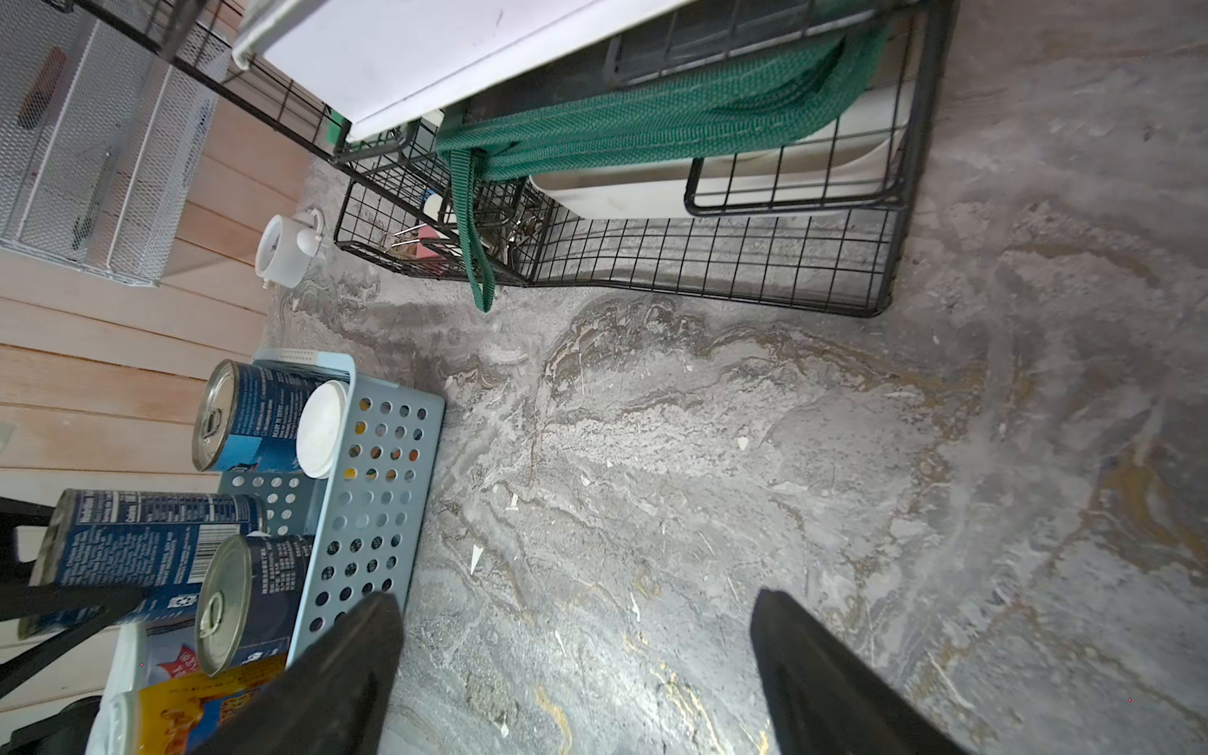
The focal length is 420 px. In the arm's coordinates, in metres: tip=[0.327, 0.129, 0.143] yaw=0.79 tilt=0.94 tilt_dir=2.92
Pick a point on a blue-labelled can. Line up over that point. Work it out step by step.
Blue-labelled can: at (249, 599)
Spot straight below the gripper: (746, 560)
Error right in the picture ≈ -0.265 m
Error up in the picture ≈ -0.031 m
Picture right, in the arm's axes = (cos(yaw), sin(yaw)) = (cos(0.79), sin(0.79)) = (0.704, 0.710)
Picture up, in the arm's axes = (-sin(yaw), cos(yaw)) = (-0.710, 0.704)
Move = error right · picture right + error up · picture up = -0.265 · (0.704, 0.710) + (-0.031) · (-0.710, 0.704) = (-0.165, -0.210) m
Goal = tip + move = (0.327, 0.129) + (-0.165, -0.210) = (0.162, -0.081) m
Distance to move = √((-0.165)² + (-0.210)²) = 0.267 m
Lined up before moving (within 0.02 m)? 0.267 ≥ 0.02, so no
